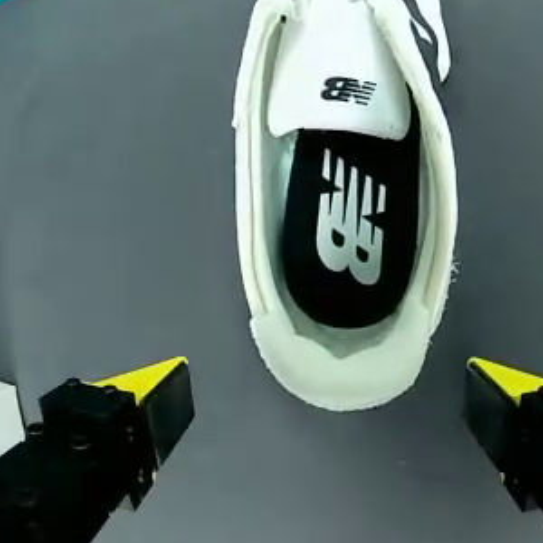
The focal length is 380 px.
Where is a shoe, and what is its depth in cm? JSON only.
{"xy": [346, 183], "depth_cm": 16.9}
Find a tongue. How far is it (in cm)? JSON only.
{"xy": [339, 80], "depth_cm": 13.5}
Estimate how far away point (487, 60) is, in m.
0.216
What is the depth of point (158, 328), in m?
0.203
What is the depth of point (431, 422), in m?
0.190
